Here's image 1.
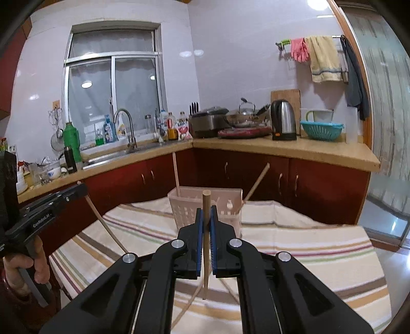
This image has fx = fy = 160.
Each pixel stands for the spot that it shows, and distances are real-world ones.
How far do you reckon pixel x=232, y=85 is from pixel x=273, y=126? approximately 0.838 m
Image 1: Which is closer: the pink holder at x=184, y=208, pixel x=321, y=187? the pink holder at x=184, y=208
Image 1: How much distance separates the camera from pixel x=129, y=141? approximately 1.236 m
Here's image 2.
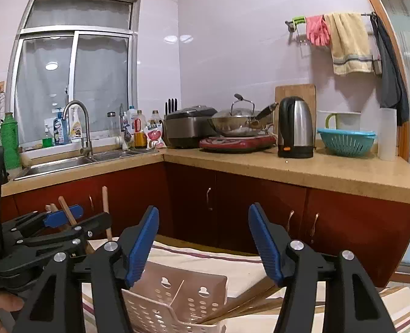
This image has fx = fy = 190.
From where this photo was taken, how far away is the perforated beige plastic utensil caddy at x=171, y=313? approximately 0.160 m
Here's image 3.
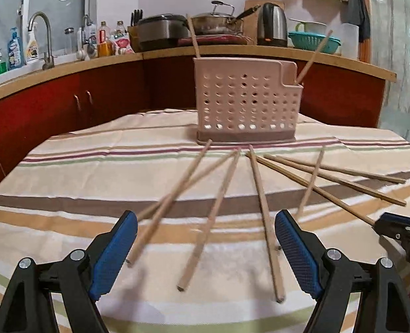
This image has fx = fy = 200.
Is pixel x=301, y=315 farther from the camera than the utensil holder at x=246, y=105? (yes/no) no
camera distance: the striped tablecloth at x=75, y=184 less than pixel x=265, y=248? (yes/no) no
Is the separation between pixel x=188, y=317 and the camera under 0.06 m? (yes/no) no
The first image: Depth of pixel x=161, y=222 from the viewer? approximately 0.528 m
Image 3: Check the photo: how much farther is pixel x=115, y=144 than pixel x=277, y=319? approximately 0.255 m
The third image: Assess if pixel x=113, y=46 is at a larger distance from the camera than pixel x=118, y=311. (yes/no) yes
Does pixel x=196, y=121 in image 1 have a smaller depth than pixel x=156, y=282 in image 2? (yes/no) no
